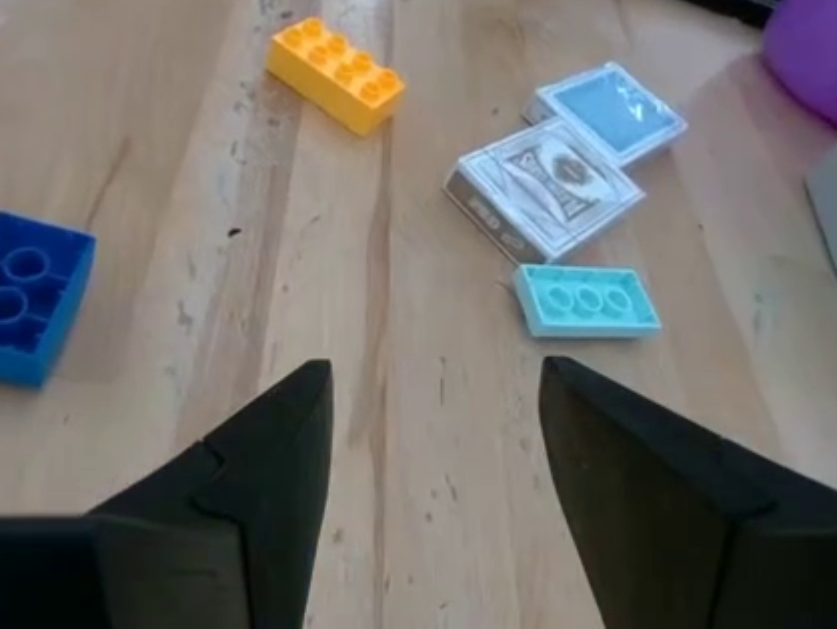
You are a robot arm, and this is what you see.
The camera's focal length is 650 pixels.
Input: which direction does the blue brick seen at (9,297) need to be dragged to reach the yellow brick seen at (335,71), right or left?
Output: Right
Input: Which direction, right or left, gets the teal brick seen at (589,299) over to the blue brick seen at (9,297)?
Output: Left
Input: Does moving the yellow brick seen at (335,71) to where the blue brick seen at (9,297) is mean moving it farther from the camera or closer to the camera?
Output: Closer
Input: To put the yellow brick seen at (335,71) at the teal brick seen at (589,299), which way in the frame must it move? Answer with up or down.
Output: Down
Input: Would a robot that picked up the blue brick seen at (9,297) and carried it to the teal brick seen at (589,299) need to move it farther from the camera or closer to the camera?
Output: Farther
Input: vertically in the picture, does the yellow brick seen at (335,71) go down or up to reach the blue brick seen at (9,297)?
Output: Down
